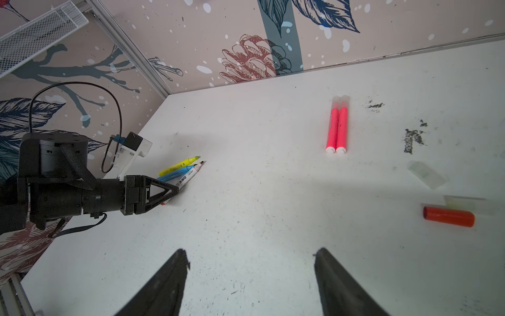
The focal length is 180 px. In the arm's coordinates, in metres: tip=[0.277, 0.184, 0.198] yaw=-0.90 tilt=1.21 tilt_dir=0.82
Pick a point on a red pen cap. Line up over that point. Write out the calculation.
Red pen cap: pixel (448, 216)
Going straight down, the gripper lands at: (303, 292)
Gap right in the image ≈ 0.180 m
Gap up in the image ≈ 0.058 m
Image right, in the arm's axes = (cos(yaw), sin(yaw)) = (cos(-0.90), sin(-0.90)) = (0.622, -0.783)
Image up, in the arm's axes = (-sin(yaw), cos(yaw)) = (0.783, 0.622)
Move = gap right * image right + gap up * image up = 0.180 * (0.622, -0.783) + 0.058 * (0.783, 0.622) = (0.157, -0.105) m
Target = tip + move = (0.277, 0.184) + (0.157, -0.105) = (0.434, 0.079) m
Length of the move = sqrt(0.157^2 + (-0.105)^2) = 0.189 m
Lined up before moving (within 0.02 m)? 0.189 >= 0.02, so no
